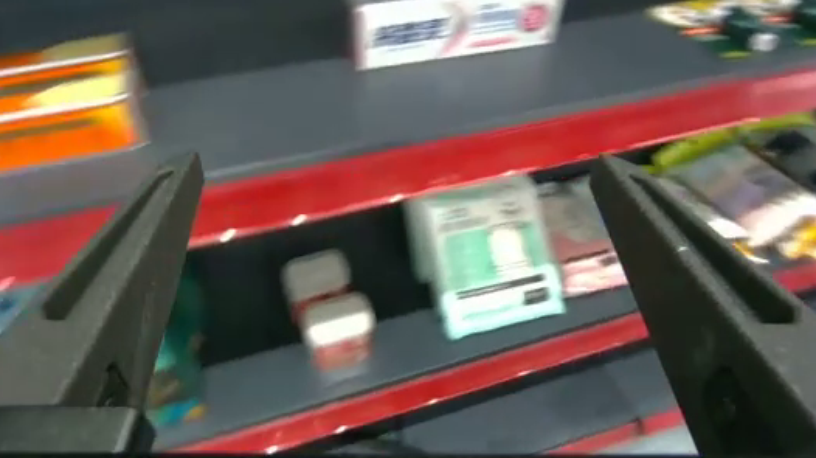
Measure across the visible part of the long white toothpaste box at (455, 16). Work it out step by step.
Physical span: about 19.3 cm
Edges: (352, 30), (564, 2)
Apparent span = sqrt((564 - 352)^2 + (30 - 2)^2) = 214 px
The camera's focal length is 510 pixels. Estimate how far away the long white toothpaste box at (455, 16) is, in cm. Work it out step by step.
Distance = focal length * physical span / apparent span = 510 * 19.3 / 214 = 46.0 cm
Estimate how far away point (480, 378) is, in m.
0.695
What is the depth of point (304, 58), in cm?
48.7
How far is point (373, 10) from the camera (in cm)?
42.8
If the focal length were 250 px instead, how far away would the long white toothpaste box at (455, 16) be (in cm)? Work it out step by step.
Distance = focal length * physical span / apparent span = 250 * 19.3 / 214 = 22.5 cm
